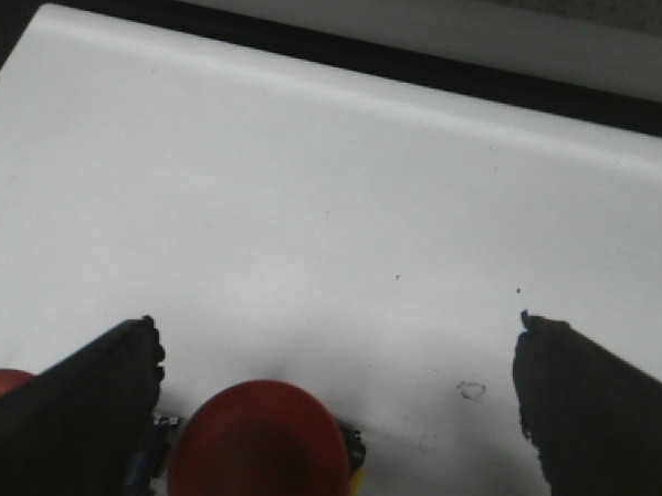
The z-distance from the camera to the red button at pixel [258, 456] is 0.12 m.
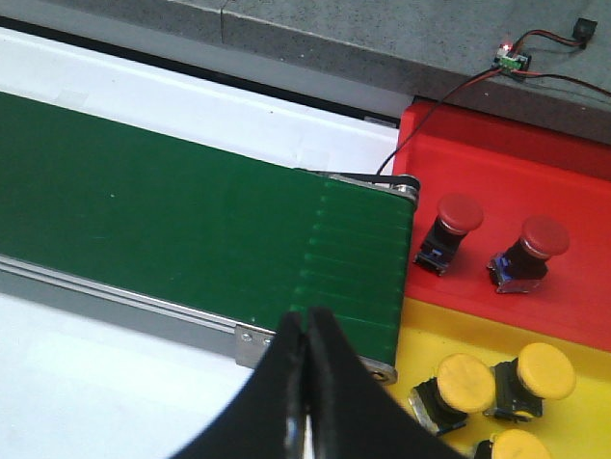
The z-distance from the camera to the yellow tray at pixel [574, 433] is 0.38 m.
